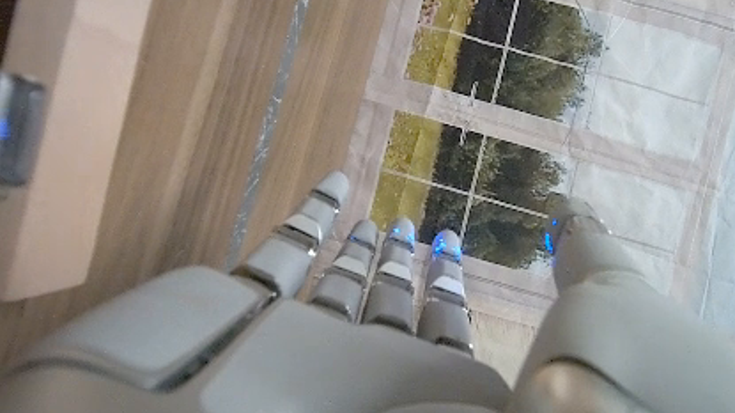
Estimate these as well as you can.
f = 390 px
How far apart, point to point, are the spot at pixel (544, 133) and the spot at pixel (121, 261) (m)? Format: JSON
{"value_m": 0.486}
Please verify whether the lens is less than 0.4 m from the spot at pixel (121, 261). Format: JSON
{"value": true}
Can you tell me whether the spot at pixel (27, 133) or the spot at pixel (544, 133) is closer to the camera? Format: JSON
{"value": "spot at pixel (27, 133)"}
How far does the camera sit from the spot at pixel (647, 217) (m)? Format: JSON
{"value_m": 0.479}
